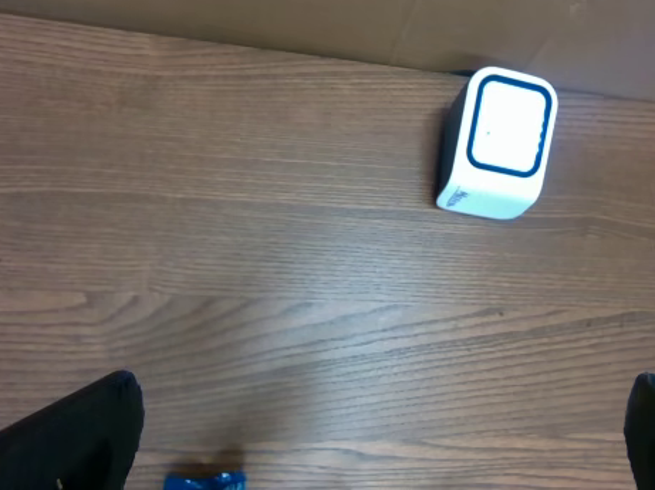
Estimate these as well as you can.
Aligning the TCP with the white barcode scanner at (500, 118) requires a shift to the right.
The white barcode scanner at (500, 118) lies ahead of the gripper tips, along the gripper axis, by thirty-five centimetres.
